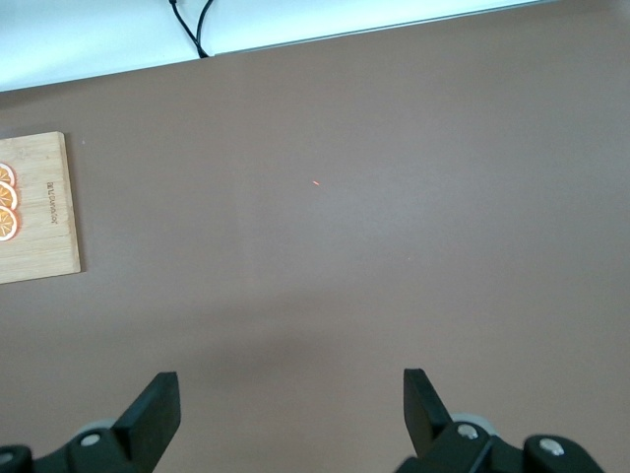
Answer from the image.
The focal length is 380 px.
Prompt: How far does the spot at 563,445 lie from the point of view of this shot? In inches, please. Roughly is fine.
Response: 4 inches

Prompt: Depth reading at the spot at 323,37? In inches, please. Roughly is fine.
Response: 25 inches

Prompt: Now find how far the spot at 118,252 is from the spot at 323,37. In inches, please. Roughly is fine.
Response: 19 inches

Prompt: How far does the camera sit from the spot at 579,246? In inches, please. Roughly is fine.
Response: 24 inches

Prompt: Check: the spot at 432,262 nearer than 50 inches to camera? True or false?
Response: True

